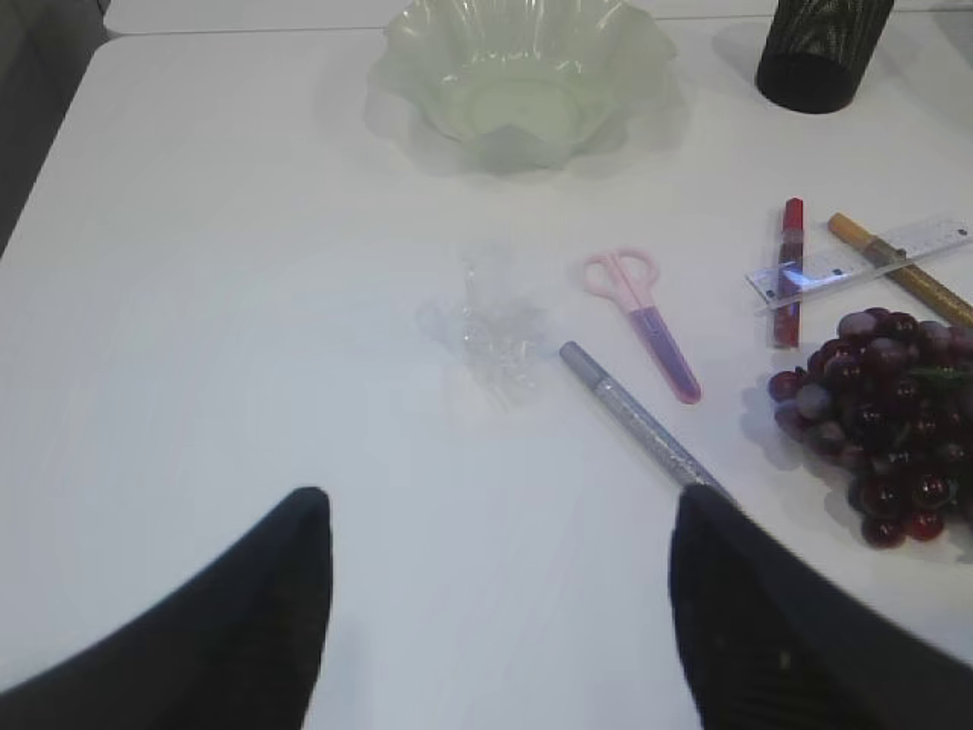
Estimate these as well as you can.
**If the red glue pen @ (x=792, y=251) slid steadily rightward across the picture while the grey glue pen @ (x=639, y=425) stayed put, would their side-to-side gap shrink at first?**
No

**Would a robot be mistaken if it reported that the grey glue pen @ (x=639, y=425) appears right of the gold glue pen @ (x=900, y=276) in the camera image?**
Yes

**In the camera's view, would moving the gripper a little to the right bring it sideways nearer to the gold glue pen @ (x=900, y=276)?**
Yes

